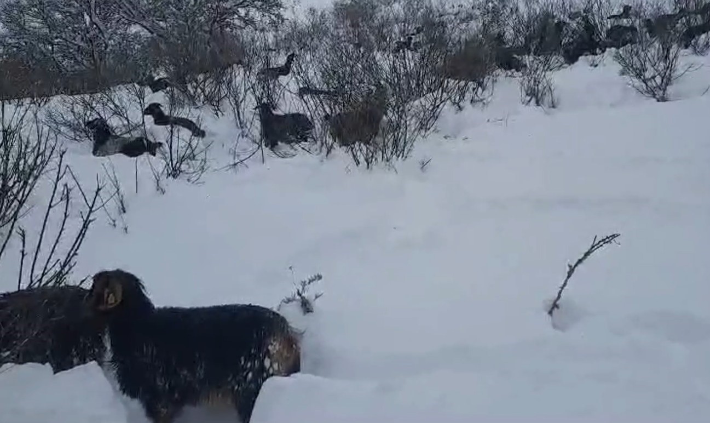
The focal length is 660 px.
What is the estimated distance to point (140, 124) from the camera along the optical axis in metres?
7.34

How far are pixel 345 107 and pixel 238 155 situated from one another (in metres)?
1.22

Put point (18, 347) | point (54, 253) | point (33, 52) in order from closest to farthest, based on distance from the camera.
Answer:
point (18, 347)
point (54, 253)
point (33, 52)

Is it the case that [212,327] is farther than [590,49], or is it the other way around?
[590,49]

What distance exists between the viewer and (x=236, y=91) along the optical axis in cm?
785

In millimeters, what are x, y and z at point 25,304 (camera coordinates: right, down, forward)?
(-1648, 467, 3307)

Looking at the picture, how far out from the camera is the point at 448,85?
24.8 feet

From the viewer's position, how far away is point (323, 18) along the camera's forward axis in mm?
14289

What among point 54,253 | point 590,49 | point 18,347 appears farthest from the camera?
point 590,49

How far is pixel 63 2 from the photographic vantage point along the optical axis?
12.8 meters

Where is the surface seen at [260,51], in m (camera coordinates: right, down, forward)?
(-1.37, -2.34, 9.64)

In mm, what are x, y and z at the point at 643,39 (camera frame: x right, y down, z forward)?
(3842, -2293, 8805)

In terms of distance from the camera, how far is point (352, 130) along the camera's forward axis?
623 cm

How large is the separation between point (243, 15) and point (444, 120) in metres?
7.73

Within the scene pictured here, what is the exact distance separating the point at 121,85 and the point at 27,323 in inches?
241

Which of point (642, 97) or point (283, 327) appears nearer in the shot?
point (283, 327)

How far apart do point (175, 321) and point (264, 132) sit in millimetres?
4009

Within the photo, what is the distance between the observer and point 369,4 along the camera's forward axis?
15.3 m

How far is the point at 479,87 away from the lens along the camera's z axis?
809 centimetres

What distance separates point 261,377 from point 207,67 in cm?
603

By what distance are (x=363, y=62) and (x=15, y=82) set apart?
429 cm

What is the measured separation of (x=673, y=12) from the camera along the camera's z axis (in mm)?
10234

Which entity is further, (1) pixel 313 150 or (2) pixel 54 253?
(1) pixel 313 150
